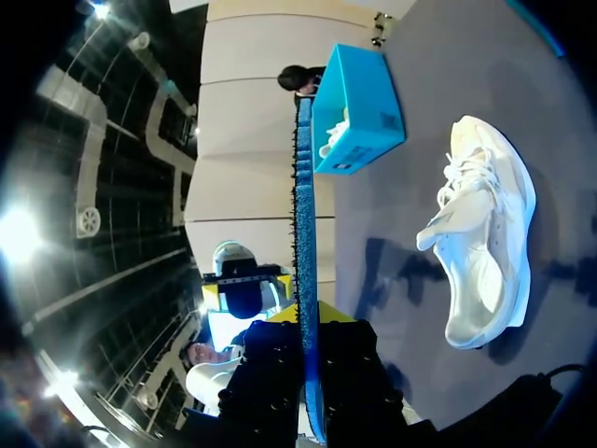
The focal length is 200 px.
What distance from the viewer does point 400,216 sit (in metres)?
0.43

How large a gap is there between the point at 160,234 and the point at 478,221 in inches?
213.99

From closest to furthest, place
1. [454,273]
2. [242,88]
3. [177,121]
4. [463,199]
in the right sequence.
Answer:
1. [463,199]
2. [454,273]
3. [242,88]
4. [177,121]

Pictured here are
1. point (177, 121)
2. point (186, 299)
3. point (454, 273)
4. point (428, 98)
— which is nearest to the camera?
point (454, 273)

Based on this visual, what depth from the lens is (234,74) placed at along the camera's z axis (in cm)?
138.9

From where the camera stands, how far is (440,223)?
0.433 feet

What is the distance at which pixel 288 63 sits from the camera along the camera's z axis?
1416 millimetres

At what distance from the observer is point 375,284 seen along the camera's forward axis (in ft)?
1.83

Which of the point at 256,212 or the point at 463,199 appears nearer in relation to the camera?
the point at 463,199

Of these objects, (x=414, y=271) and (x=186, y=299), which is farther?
(x=186, y=299)

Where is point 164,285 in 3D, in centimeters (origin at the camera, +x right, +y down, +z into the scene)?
(-377.6, 143.1, 388.6)

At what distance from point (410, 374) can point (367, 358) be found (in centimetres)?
45.4

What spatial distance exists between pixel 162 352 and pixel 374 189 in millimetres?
5748

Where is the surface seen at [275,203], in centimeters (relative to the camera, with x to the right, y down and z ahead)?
(-30.6, -22.9, 166.6)

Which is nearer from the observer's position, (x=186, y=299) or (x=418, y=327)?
(x=418, y=327)

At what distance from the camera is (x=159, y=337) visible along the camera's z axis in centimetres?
328.3

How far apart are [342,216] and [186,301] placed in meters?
5.90

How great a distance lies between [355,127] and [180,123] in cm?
592.4

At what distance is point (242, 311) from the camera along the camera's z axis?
0.31m

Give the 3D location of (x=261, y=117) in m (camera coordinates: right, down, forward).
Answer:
(-0.484, -1.099, 1.654)

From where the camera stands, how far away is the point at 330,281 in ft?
6.84

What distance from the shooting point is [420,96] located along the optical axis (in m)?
0.29

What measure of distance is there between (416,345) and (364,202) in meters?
0.46
